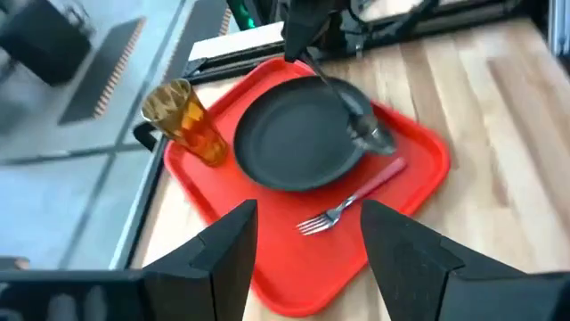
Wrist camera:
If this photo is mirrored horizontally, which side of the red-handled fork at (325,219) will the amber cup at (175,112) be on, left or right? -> Right
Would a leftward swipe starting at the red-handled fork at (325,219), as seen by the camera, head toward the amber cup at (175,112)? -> Yes
